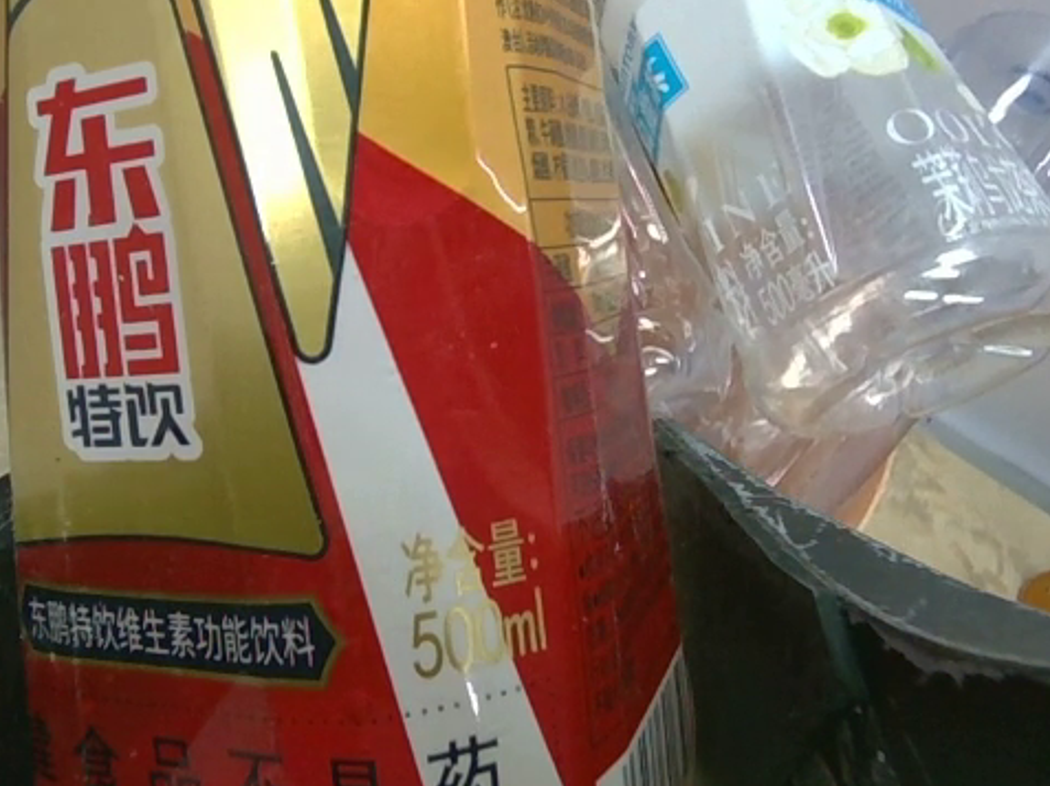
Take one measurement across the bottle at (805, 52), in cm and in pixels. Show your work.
Real size ~ 5.9 cm
Edges: (637, 129), (910, 6)
Apparent size = sqrt((910 - 637)**2 + (129 - 6)**2) = 299 px
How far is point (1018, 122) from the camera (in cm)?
22.9
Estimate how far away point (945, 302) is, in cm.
16.5
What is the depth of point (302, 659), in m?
0.08
